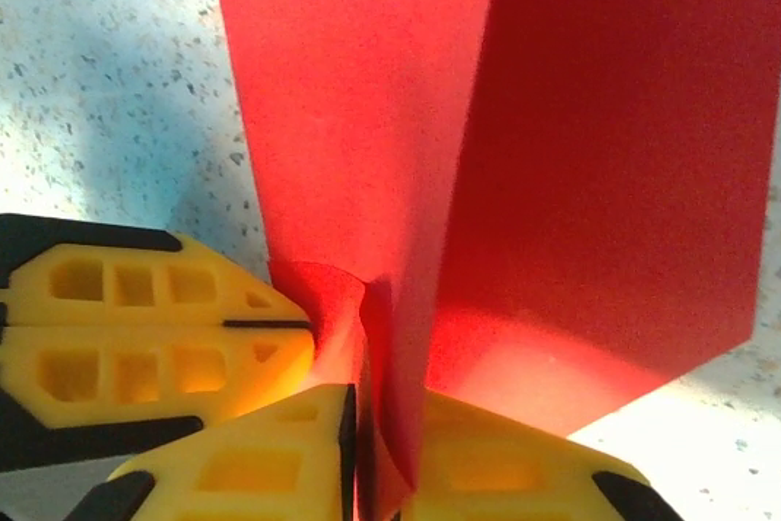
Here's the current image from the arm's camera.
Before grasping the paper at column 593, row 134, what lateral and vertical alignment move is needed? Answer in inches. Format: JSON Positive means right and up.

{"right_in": 1.4, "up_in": 1.7}

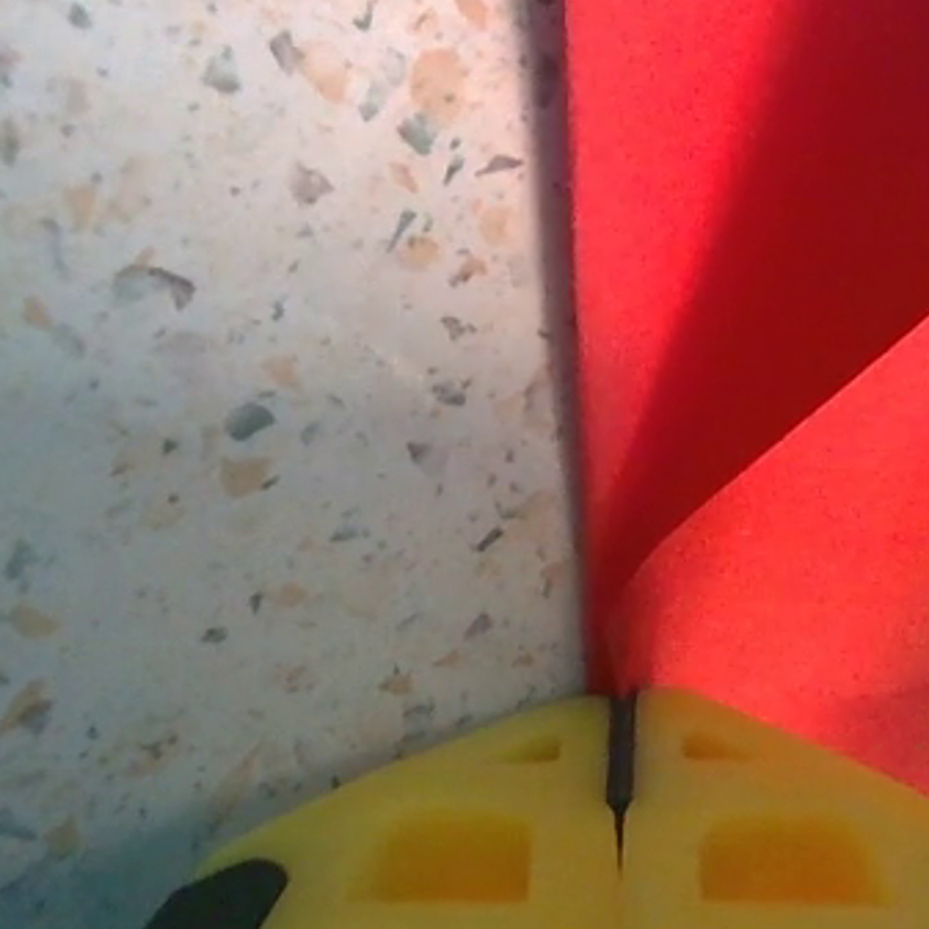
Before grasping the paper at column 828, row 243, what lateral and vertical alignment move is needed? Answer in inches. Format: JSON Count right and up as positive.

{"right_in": 0.7, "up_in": 1.5}

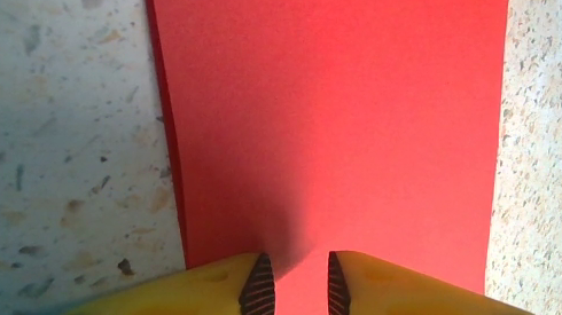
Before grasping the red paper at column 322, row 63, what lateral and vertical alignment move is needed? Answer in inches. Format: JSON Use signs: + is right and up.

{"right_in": 0.2, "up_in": 1.6}

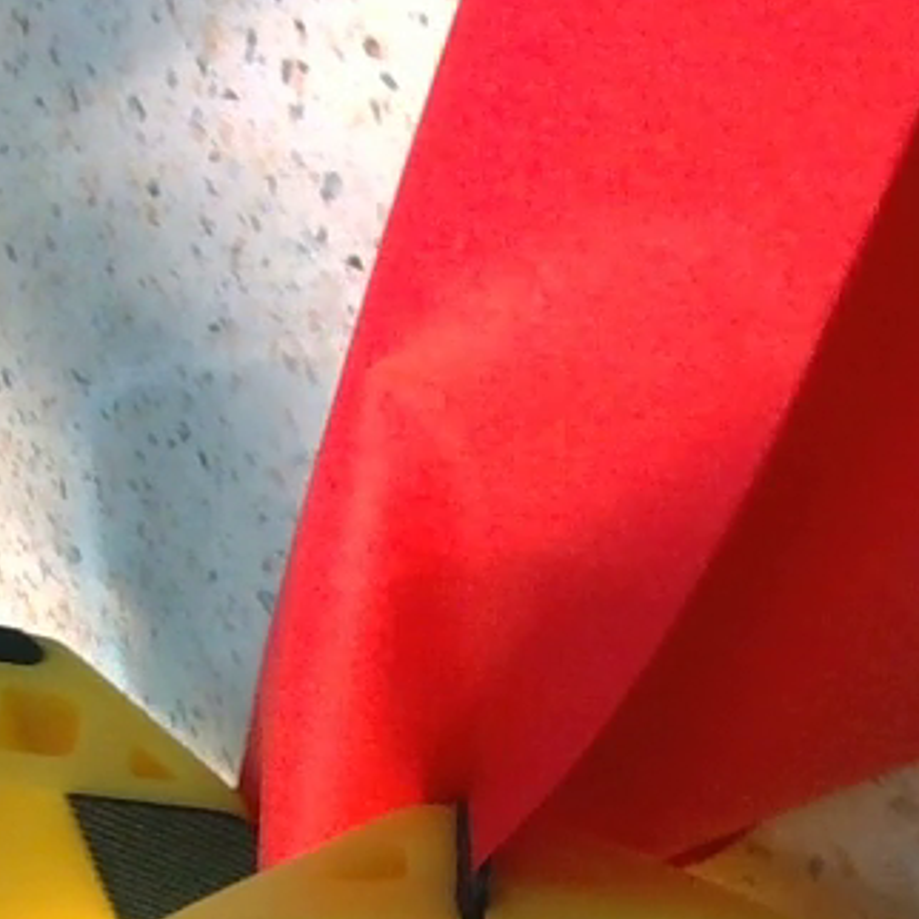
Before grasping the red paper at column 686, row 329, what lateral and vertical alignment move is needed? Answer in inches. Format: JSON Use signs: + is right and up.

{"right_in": 0.5, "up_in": 1.9}

